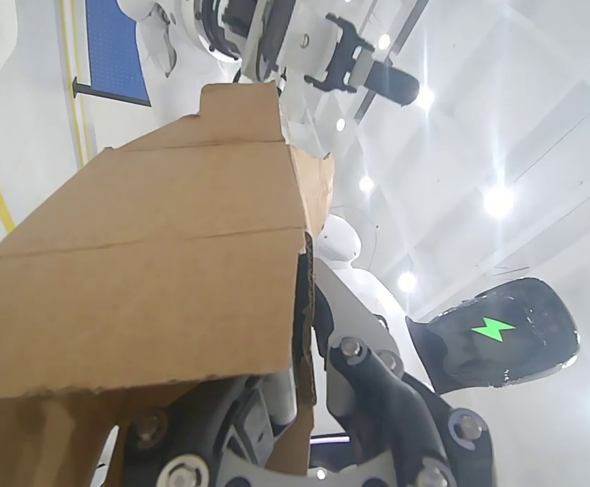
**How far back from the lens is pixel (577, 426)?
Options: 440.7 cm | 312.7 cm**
312.7 cm

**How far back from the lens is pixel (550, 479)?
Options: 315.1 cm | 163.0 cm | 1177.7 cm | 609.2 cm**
315.1 cm

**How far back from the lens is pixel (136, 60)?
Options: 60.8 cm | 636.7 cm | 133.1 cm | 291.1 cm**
291.1 cm

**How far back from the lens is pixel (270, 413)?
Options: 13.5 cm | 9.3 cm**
9.3 cm

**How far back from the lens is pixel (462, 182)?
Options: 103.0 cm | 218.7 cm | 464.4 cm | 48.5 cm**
464.4 cm

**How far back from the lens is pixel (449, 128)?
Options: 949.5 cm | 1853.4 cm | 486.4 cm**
486.4 cm

